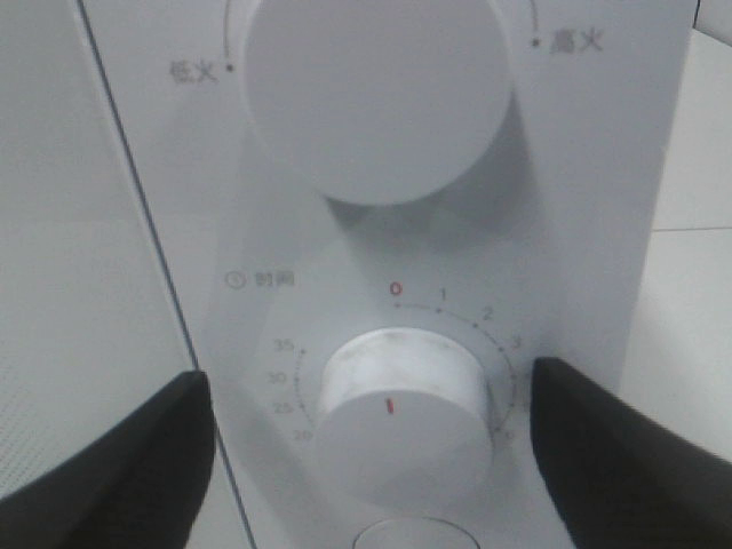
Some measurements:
Pixel (106, 523) is at a depth of 72 mm.
Looking through the camera, pixel (725, 156) is about 469 mm away.
Pixel (359, 92) and pixel (350, 526) sit about 123 mm from each other.
Measured from the camera, the closer of pixel (350, 526) and pixel (366, 335) is pixel (366, 335).
The range from the camera to pixel (418, 46) is 72 mm.
